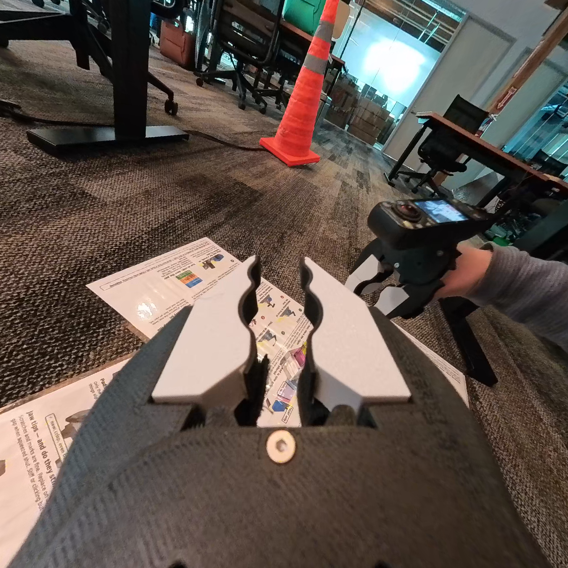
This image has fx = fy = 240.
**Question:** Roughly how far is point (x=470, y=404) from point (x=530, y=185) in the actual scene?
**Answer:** 2.884 meters

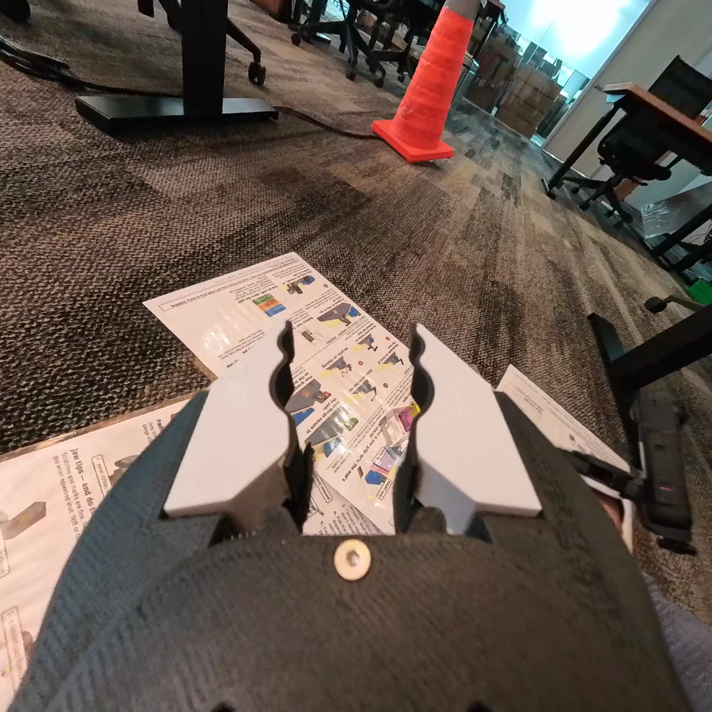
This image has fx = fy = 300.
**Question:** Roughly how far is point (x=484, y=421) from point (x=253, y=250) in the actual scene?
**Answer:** 0.542 meters

